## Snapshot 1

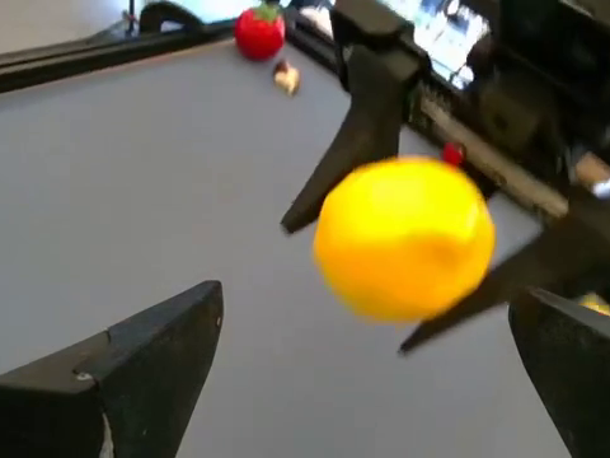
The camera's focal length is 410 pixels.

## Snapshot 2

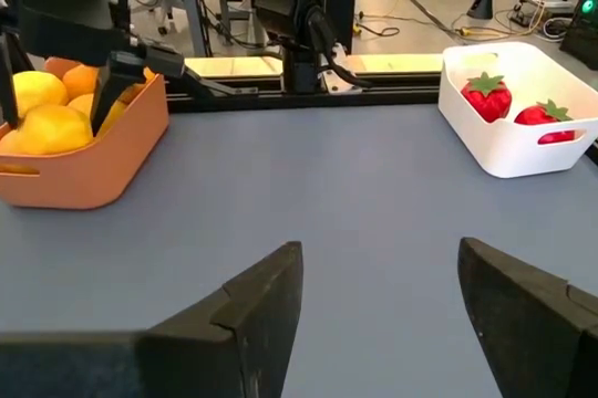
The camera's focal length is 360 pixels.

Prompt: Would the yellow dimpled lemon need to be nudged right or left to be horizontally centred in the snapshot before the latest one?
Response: Left.

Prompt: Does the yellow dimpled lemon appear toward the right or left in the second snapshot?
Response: Left.

